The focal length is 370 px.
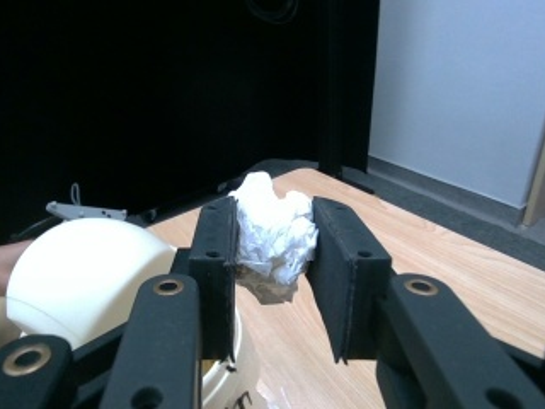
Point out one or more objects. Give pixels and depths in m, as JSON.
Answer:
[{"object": "crumpled white paper wad", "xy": [275, 234], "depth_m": 0.090}]

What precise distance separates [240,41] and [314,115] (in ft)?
1.550

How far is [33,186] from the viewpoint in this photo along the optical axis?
1.081m

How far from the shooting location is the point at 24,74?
964mm

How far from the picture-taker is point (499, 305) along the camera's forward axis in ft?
1.342

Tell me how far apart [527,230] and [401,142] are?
62.1cm

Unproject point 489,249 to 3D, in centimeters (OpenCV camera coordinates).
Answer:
(27.4, 5.7, 49.0)

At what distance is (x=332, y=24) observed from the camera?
143.3 centimetres

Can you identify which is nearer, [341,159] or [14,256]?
[14,256]

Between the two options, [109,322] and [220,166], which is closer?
[109,322]

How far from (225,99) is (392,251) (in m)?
1.042

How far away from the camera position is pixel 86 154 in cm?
114.6

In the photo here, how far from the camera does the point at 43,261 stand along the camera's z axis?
0.186 meters

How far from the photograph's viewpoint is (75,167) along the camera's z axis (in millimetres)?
1141

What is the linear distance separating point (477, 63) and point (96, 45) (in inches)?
51.69

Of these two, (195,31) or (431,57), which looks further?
(431,57)

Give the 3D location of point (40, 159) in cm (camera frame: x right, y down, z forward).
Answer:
(-70.4, -13.7, 106.4)

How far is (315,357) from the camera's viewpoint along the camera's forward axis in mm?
370
